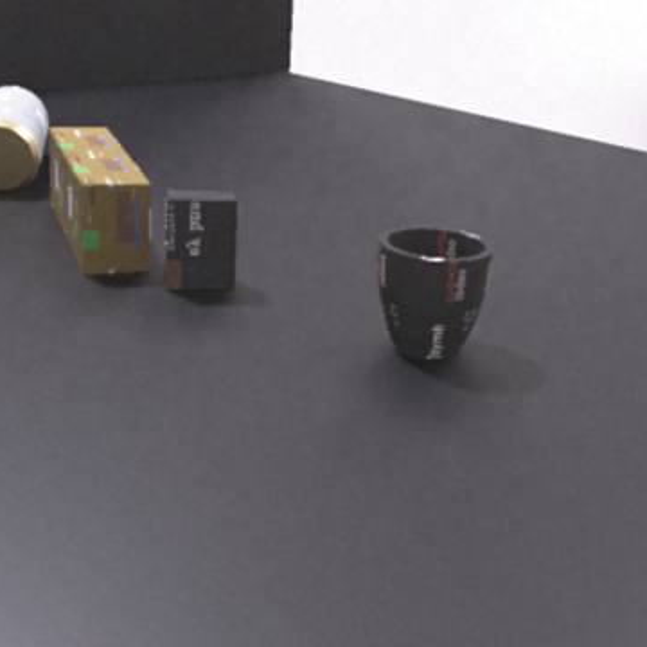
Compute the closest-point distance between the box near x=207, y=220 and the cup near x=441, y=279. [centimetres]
9.6

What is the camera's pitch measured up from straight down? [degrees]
69

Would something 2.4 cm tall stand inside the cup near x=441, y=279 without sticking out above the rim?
Yes

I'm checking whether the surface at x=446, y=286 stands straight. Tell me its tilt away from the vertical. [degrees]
4

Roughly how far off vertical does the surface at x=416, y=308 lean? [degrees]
10

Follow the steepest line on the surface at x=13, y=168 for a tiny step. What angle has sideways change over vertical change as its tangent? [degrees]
0

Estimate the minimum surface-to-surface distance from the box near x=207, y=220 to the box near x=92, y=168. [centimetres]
1.4

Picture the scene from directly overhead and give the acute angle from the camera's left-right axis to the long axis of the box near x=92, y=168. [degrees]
71

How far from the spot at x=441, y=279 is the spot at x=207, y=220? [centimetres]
15.4

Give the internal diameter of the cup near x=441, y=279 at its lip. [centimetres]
5.1

